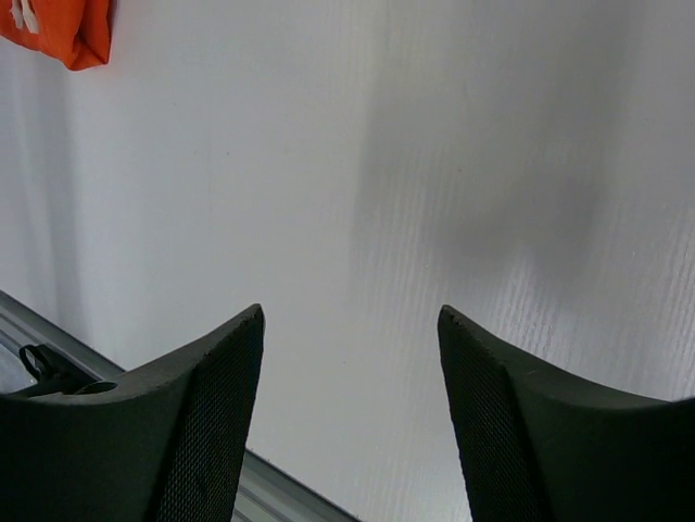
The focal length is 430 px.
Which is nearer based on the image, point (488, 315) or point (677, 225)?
point (677, 225)

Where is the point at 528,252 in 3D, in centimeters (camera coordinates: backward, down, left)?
(-19.2, -0.2, -7.7)

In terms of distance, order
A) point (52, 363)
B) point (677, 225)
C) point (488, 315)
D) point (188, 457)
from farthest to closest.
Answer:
point (52, 363) > point (488, 315) > point (677, 225) > point (188, 457)

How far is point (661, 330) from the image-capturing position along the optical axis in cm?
16.6

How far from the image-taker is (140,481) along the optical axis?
6.6 centimetres

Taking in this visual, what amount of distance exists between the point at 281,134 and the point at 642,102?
0.183m

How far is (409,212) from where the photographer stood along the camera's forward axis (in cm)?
22.0

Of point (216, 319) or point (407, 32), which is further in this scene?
point (216, 319)

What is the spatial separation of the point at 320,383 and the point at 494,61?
20.7 cm

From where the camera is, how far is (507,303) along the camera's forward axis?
0.655 ft

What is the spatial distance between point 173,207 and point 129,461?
11.66 inches

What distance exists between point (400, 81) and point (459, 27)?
0.036m

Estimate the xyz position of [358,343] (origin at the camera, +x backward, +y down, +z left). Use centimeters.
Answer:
(-24.9, 5.1, 0.1)

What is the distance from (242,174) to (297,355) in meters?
0.126

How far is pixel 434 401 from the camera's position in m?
0.227

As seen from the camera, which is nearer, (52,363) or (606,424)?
(606,424)

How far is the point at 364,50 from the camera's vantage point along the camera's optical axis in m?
0.220

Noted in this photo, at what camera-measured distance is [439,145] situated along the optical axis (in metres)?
0.208

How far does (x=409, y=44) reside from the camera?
0.208 m

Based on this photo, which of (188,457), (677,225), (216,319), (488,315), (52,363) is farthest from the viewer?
(52,363)

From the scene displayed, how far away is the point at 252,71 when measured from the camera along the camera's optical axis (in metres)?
0.261

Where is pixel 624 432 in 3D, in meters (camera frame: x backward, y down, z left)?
(-0.050, 0.021, -0.032)

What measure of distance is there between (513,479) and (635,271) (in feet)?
0.414
